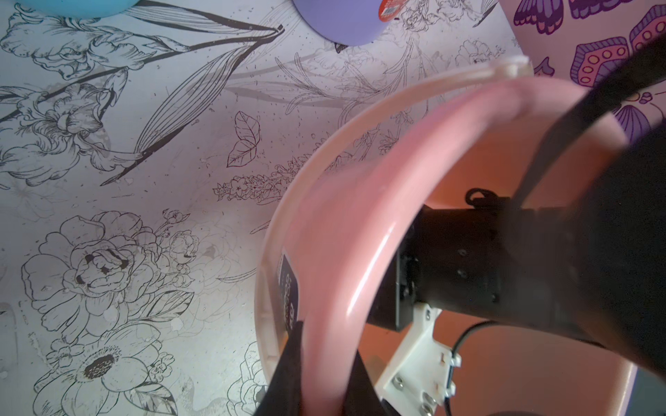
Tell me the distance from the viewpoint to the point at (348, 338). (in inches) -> about 2.4 in
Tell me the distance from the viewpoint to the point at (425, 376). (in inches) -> about 6.2 in
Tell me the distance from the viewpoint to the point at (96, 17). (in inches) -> about 9.5 in
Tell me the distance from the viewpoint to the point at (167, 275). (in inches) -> about 9.3 in
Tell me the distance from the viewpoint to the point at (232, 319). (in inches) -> about 9.8 in
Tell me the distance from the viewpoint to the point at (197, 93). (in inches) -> about 10.5 in
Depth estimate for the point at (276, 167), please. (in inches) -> about 11.2 in
